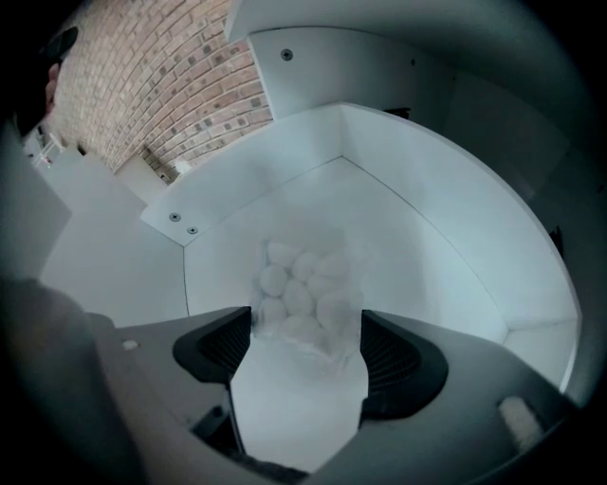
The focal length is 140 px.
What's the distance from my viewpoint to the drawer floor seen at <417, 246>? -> The camera is 0.113m from the drawer floor seen at <417, 246>.
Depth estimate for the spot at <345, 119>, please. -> Looks like 0.141m.
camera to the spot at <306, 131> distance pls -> It's roughly 0.150m from the lens.
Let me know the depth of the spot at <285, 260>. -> About 0.134m from the camera.
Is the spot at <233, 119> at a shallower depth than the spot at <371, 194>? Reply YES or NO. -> NO
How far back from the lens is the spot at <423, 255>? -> It's about 0.109m away.
